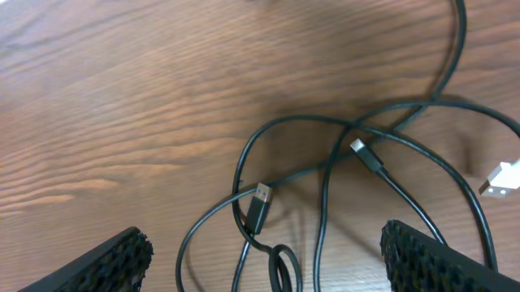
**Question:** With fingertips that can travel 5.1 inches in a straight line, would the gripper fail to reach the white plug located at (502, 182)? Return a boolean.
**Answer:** True

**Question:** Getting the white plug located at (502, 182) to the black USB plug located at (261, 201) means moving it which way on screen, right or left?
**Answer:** left

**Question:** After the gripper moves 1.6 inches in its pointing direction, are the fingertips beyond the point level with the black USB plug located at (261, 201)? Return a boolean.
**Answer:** False

